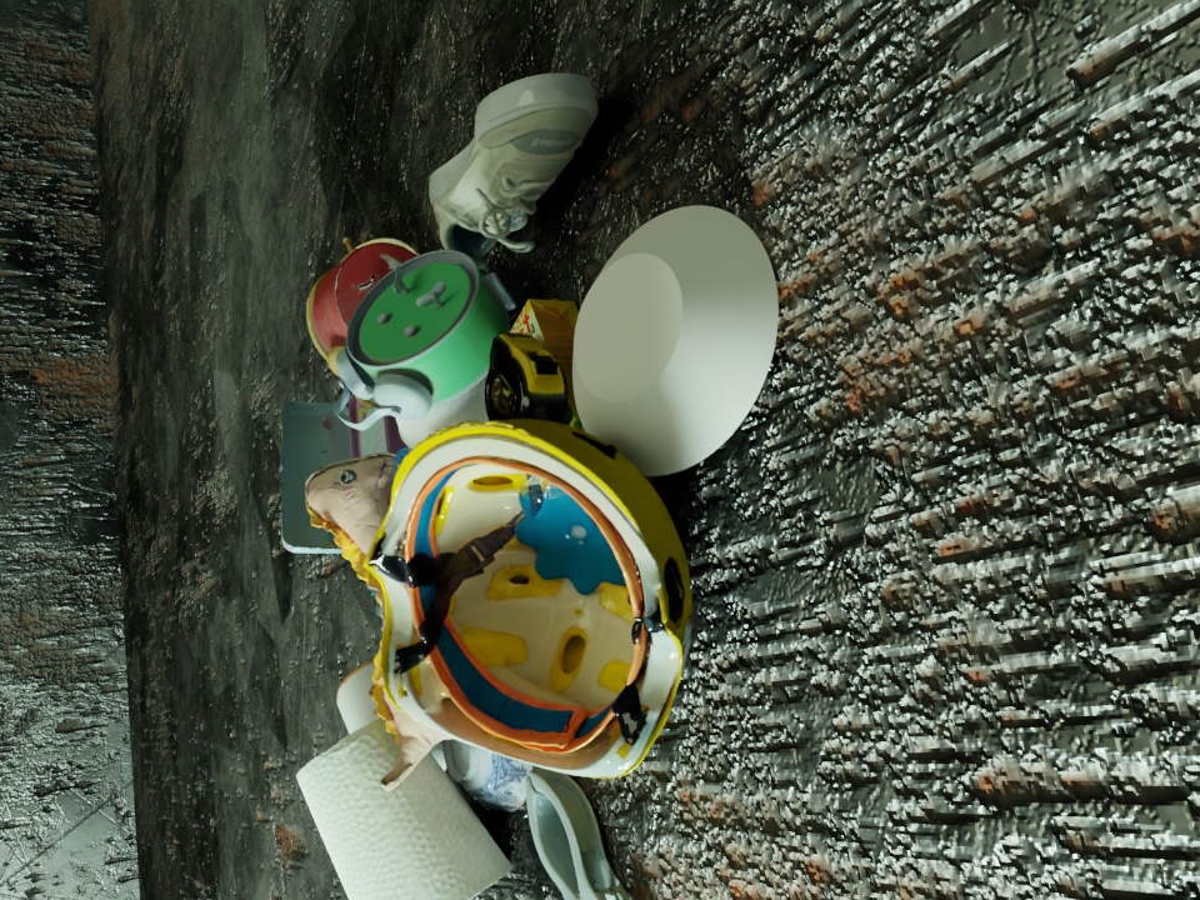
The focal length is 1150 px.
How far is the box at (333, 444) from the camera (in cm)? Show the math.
Endpoints: (338, 399), (338, 554)
Real size ≈ 15.3 cm
Apparent size = 554 − 399 = 155 px
Depth = focal length × real size / apparent size = 1150 × 15.3 / 155 = 113.5 cm
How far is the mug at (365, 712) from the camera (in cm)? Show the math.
Endpoints: (357, 667), (443, 771)
Real size ≈ 13.0 cm
Apparent size = √((443 − 357)² + (771 − 667)²) = 135 px
Depth = focal length × real size / apparent size = 1150 × 13.0 / 135 = 110.7 cm
